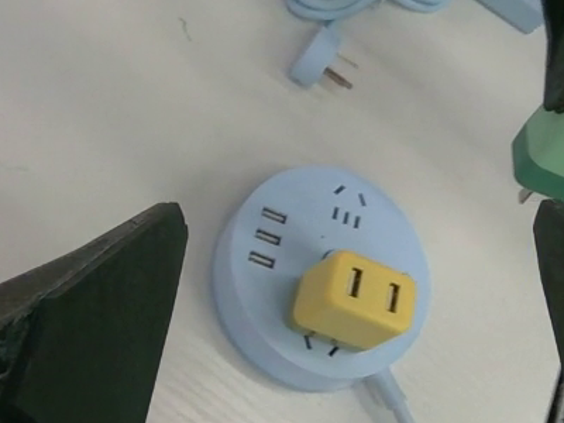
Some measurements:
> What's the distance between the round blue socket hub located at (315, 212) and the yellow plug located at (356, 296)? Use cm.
around 7.2 centimeters
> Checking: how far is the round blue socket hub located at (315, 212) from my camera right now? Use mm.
around 306 millimeters
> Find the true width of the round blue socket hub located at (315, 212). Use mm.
around 104 millimeters
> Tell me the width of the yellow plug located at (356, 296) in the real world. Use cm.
around 5.0 centimeters
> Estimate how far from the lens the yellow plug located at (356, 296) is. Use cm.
around 24.3 centimeters
